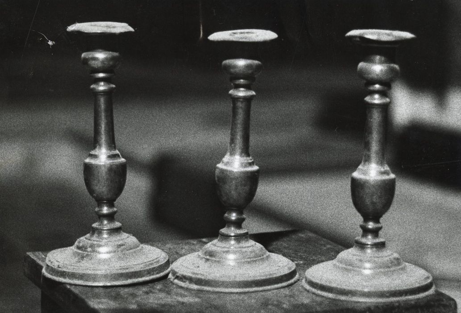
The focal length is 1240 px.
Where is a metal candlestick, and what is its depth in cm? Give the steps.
Location: (373, 196)
Opposite edges: (367, 299), (378, 29)
Span in pixels = sqrt((378 - 367)**2 + (299 - 29)**2) = 270 px
Actual span ~ 24.2 cm
Distance = focal length * actual span / span in pixels = 1240 * 24.2 / 270 = 111.1 cm
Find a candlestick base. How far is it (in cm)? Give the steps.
Location: (367, 277)
Opposite edges: (306, 274), (431, 279)
Span in pixels = sqrt((431 - 306)**2 + (279 - 274)**2) = 125 px
Actual span ~ 11.4 cm
Distance = focal length * actual span / span in pixels = 1240 * 11.4 / 125 = 113.1 cm
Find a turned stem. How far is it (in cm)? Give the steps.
Location: (377, 105)
Opposite edges: (369, 245), (379, 31)
Span in pixels = sqrt((379 - 369)**2 + (245 - 31)**2) = 214 px
Actual span ~ 19.2 cm
Distance = focal length * actual span / span in pixels = 1240 * 19.2 / 214 = 111.3 cm
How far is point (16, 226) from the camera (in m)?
1.390
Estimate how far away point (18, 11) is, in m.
1.356
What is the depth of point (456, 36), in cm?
148.8
